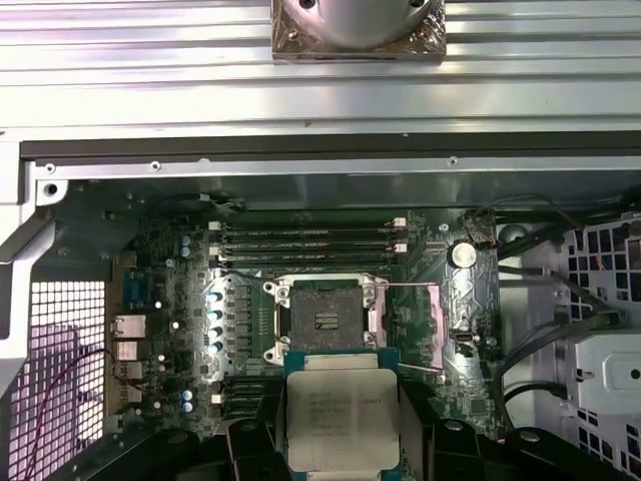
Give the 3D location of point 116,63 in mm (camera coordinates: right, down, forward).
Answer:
(-185, -166, 361)

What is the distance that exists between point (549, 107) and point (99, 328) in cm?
41.6

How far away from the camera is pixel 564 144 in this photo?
0.601 ft

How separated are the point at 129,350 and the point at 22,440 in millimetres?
95

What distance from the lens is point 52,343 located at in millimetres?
232

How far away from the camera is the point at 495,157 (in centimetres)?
18.4

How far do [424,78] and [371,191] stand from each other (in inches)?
6.04

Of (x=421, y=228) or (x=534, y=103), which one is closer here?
(x=421, y=228)

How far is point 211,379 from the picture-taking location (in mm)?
322

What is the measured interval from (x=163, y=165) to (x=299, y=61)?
23.1 centimetres

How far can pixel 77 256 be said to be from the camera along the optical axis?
0.781 ft

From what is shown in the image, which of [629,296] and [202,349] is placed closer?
[629,296]

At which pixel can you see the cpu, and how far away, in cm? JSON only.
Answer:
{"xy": [341, 417], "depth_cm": 15.1}

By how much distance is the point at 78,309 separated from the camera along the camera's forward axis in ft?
0.851

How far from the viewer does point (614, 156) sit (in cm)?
18.4

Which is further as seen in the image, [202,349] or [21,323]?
[202,349]

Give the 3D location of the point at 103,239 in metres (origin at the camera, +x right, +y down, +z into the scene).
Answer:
(-0.137, -0.003, 0.253)

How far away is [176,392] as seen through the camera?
32.0 centimetres
